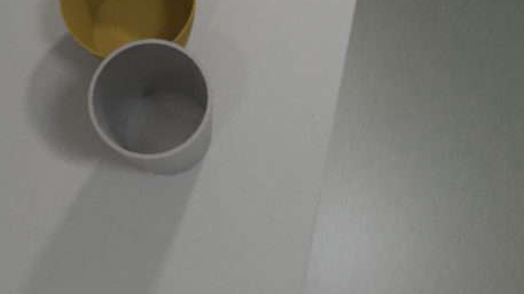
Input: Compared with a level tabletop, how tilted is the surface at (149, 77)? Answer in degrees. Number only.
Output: 89
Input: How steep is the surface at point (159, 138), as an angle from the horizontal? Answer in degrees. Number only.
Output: 0
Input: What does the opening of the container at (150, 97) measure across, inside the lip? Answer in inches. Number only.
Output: 3.4
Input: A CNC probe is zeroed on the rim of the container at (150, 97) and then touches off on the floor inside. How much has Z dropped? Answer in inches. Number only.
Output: 5.2
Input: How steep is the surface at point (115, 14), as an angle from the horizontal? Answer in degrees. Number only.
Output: 0
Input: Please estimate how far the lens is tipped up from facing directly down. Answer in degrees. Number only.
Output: 11
